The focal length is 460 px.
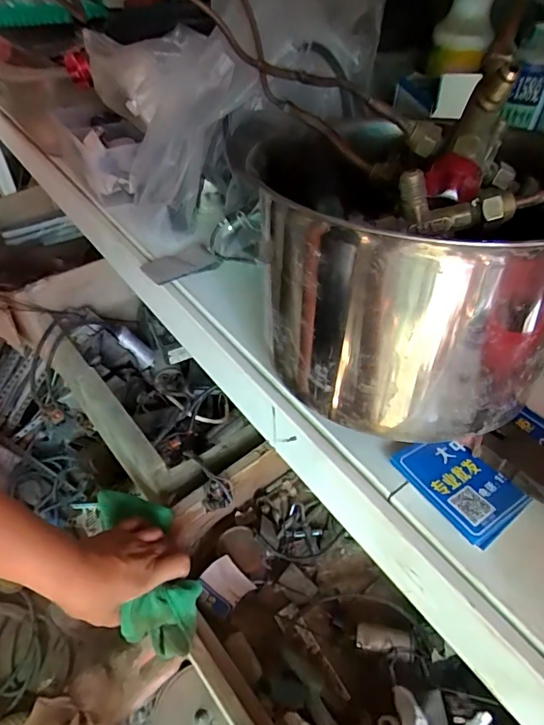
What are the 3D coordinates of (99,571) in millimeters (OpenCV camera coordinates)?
(-157, 191, 419)

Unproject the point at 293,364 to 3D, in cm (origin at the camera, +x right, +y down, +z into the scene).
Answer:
(1.3, 0.1, 26.2)

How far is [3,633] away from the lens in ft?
3.505

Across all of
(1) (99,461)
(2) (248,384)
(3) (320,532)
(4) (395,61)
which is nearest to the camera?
(2) (248,384)

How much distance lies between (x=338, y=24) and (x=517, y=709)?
45.1 cm

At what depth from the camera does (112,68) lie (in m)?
0.393

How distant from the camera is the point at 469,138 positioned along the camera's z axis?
228 millimetres

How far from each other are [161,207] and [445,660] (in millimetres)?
584

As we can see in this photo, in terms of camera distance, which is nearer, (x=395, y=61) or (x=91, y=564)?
(x=91, y=564)

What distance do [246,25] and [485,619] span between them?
362 millimetres

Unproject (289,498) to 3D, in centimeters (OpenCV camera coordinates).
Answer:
(2.6, 20.6, 69.2)

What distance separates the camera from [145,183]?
41.4 cm

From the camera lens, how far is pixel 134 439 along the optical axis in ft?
1.885

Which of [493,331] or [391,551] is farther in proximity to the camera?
[391,551]

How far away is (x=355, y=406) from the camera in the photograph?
9.67 inches

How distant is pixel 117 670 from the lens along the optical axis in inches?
31.14

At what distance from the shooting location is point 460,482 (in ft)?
0.843

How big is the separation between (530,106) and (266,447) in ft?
1.623

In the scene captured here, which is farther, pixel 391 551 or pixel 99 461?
pixel 99 461

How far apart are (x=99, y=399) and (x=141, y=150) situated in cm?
33.4

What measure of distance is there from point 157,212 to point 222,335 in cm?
13.9

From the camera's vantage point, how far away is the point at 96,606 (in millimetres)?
426

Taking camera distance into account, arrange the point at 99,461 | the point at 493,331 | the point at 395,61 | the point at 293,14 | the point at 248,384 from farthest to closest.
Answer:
the point at 99,461 → the point at 395,61 → the point at 293,14 → the point at 248,384 → the point at 493,331
